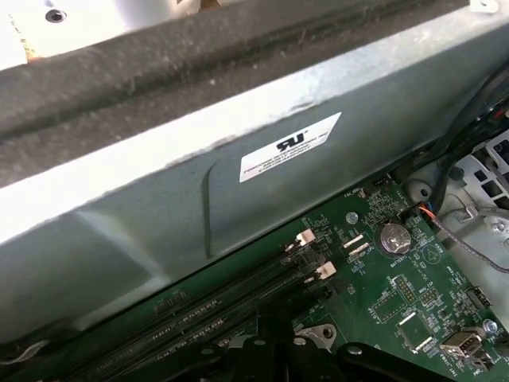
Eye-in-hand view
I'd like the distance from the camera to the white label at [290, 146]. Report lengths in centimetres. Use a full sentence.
From where the picture was taken, the white label at [290, 146] is about 8.5 centimetres away.
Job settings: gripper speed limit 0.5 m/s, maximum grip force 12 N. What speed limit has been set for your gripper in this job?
0.5 m/s
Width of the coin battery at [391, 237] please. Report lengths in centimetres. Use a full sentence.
To grasp the coin battery at [391, 237], the gripper must open about 2.1 centimetres.
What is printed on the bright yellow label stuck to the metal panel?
The label on the metal panel is white rather than yellow, and it carries a black logo with small text below it.
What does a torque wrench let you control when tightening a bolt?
How much turning force is applied
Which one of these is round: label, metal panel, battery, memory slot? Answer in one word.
Battery
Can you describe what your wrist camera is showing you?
I'm looking into what appears to be an opened computer case. A grey metal panel with a label crosses the view, and below it is a green circuit board with long dark slots, small components and a round silver battery. Some dark cables run along the right side, and dark shapes are at the bottom edge.
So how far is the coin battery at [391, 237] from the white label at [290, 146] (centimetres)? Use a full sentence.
The coin battery at [391, 237] and the white label at [290, 146] are 13.5 centimetres apart.
